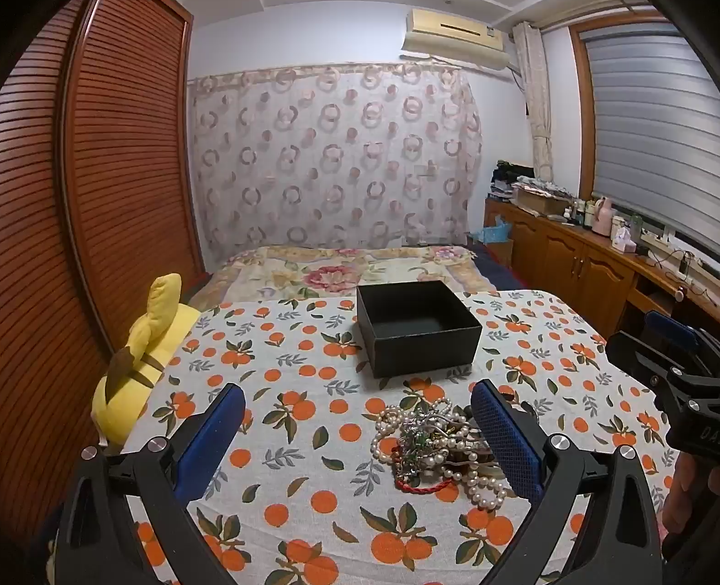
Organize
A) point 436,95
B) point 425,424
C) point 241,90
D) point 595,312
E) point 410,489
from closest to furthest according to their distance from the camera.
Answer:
point 410,489, point 425,424, point 595,312, point 241,90, point 436,95

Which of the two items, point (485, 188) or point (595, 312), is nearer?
point (595, 312)

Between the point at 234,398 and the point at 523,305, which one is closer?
the point at 234,398

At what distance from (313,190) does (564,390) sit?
207.8 cm

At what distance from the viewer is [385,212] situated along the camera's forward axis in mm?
2173

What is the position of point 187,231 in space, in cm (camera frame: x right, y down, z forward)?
(-79.5, -29.3, 110.4)

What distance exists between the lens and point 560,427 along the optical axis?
8.60 inches

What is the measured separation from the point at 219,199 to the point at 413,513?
7.594 feet

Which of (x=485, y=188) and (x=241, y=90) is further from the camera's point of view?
(x=485, y=188)

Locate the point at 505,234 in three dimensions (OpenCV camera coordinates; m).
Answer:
(1.078, -0.440, 1.868)

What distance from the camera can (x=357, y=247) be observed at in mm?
2271

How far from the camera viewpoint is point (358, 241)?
225.3cm

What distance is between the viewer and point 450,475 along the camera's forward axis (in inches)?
7.46

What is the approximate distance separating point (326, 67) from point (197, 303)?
1.90 m

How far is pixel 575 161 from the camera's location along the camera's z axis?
1450mm

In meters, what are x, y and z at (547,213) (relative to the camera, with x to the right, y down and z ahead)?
(1.234, -0.539, 1.509)

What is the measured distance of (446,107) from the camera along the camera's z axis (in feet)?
5.92

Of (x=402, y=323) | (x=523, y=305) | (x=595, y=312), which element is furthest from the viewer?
(x=595, y=312)

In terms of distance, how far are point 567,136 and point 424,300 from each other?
7.156ft

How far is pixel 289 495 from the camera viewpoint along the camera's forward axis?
0.588 ft

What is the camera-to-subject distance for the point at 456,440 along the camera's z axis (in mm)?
209

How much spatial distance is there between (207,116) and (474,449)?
2.45 meters

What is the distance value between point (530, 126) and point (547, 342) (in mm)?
2512
